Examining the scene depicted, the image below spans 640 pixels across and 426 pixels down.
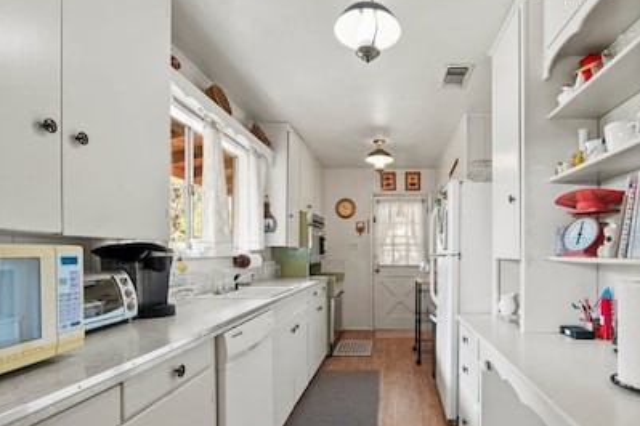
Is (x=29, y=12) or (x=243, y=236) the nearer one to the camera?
(x=29, y=12)

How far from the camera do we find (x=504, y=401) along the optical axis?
1.64m

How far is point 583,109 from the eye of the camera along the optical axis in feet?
5.06

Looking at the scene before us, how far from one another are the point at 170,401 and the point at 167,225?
858 mm

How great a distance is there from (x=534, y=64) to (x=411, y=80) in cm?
118

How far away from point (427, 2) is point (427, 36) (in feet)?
0.99

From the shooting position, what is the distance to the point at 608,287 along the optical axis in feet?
4.72

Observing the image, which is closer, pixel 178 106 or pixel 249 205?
pixel 178 106

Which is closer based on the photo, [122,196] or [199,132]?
[122,196]

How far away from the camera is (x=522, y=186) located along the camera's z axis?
168 cm

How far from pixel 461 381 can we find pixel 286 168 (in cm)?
271

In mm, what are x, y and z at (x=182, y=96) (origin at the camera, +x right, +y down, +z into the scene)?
(-776, -673, 2463)

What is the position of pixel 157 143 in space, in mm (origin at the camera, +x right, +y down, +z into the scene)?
(-694, -300, 1861)

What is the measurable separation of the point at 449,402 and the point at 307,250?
2447 mm

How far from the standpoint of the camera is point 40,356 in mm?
1006

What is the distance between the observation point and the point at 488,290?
2301 millimetres

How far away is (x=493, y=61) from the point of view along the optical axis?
2.25m

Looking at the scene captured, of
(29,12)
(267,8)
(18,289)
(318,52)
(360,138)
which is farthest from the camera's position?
(360,138)

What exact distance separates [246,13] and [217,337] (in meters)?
1.67

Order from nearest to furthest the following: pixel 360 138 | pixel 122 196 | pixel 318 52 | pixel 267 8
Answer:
pixel 122 196, pixel 267 8, pixel 318 52, pixel 360 138

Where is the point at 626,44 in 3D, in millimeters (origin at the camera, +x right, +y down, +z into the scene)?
(1089, -601, 1207)

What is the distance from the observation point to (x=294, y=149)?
426 centimetres

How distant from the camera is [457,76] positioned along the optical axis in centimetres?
268
